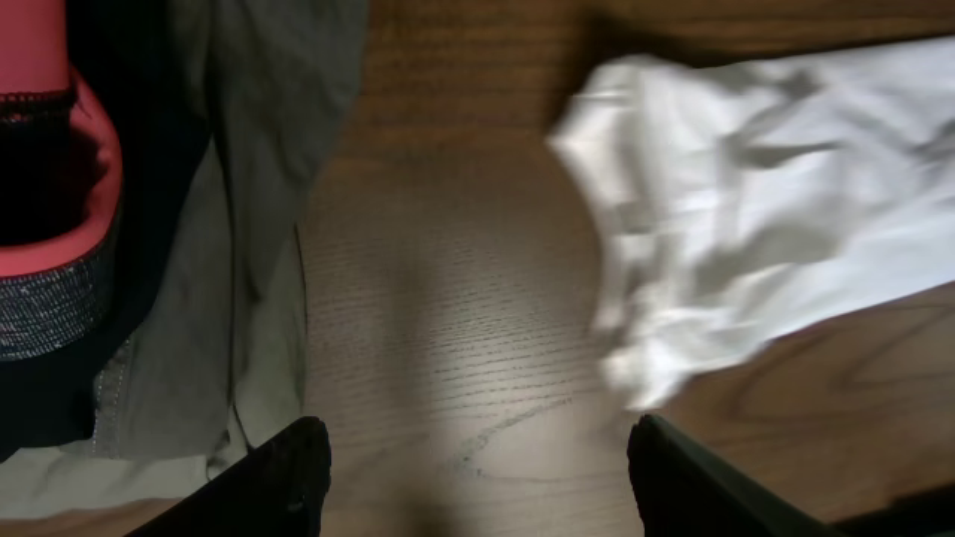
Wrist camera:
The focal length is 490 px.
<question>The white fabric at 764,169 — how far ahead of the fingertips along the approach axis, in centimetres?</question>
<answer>approximately 23.2 centimetres</answer>
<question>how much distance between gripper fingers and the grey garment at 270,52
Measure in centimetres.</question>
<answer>approximately 20.8 centimetres</answer>
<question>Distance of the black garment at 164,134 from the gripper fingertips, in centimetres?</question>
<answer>approximately 16.2 centimetres</answer>
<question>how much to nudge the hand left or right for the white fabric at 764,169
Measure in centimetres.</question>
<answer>18.0 centimetres right</answer>
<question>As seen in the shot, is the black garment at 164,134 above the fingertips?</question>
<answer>yes</answer>
